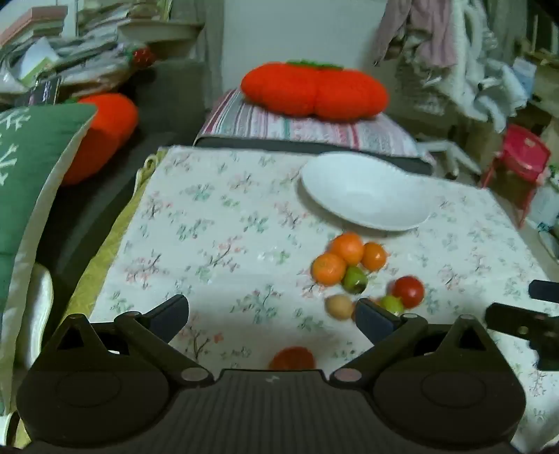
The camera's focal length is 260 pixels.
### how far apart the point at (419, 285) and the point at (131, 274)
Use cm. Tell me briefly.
Estimated: 32.2 cm.

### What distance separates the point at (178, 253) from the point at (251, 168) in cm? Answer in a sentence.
The distance is about 21.5 cm.

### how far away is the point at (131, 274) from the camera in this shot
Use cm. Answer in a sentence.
The depth is 29.0 cm.

